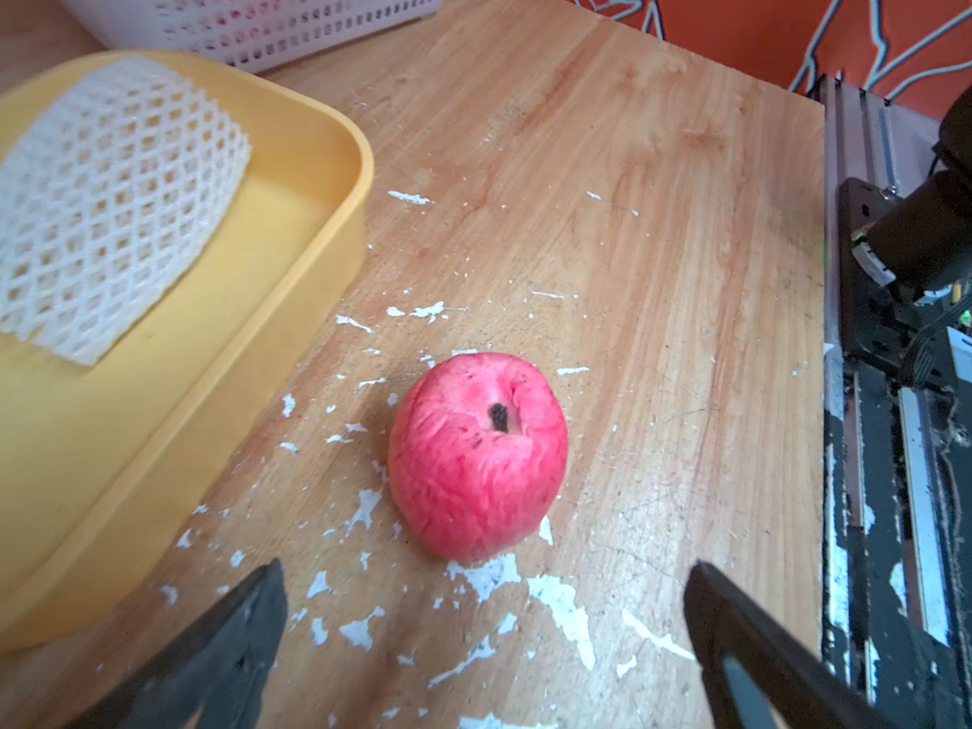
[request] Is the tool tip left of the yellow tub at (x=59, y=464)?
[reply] no
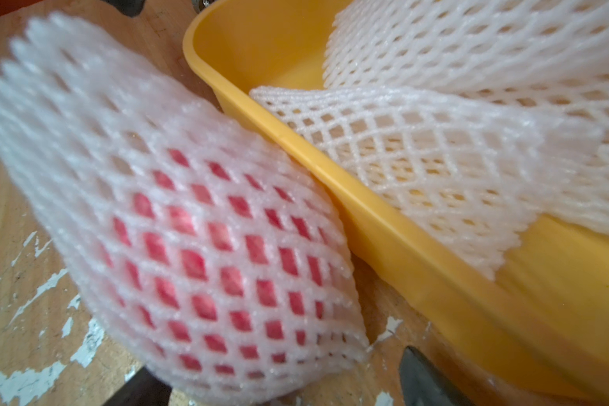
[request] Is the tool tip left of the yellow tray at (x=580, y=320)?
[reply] yes
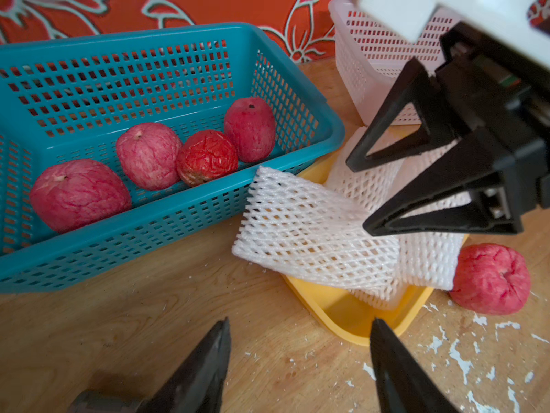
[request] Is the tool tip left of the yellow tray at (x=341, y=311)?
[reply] yes
